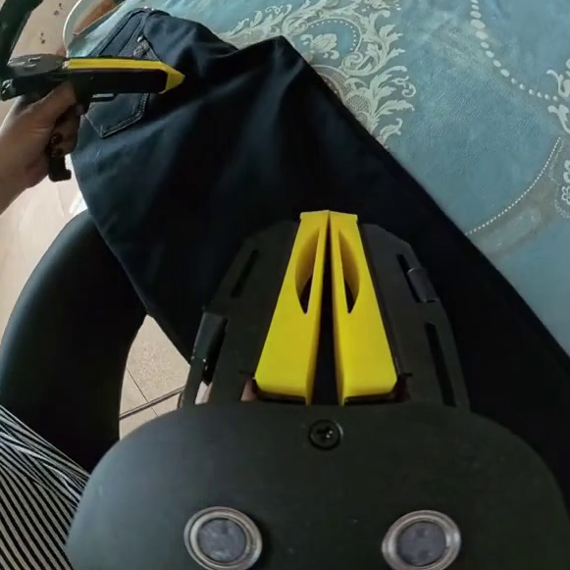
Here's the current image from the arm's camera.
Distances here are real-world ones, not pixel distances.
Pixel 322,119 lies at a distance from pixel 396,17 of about twenty-four centimetres.
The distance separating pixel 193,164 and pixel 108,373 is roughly thirty-six centimetres.
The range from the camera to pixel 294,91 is twenty-seven centimetres.
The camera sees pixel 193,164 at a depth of thirty-one centimetres.
